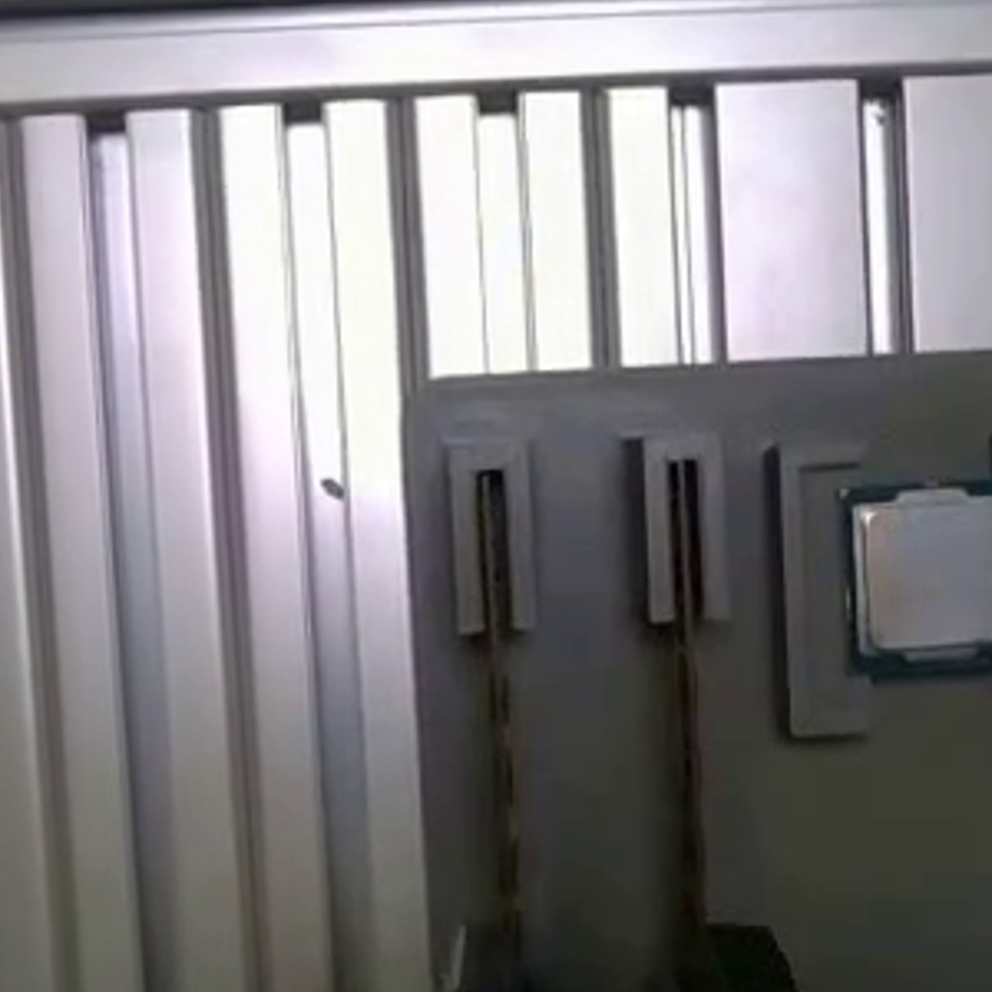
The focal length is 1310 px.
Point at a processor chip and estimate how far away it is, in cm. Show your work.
Location: (937, 596)
Opposite edges: (931, 483), (940, 668)
Span in the image = √((940 − 931)² + (668 − 483)²) = 185 px
Actual span ≈ 3.7 cm
Depth = focal length × actual span / span in the image = 1310 × 3.7 / 185 = 26.2 cm
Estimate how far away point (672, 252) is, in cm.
26.9
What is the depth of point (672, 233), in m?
0.269
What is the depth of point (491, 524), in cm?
25.4
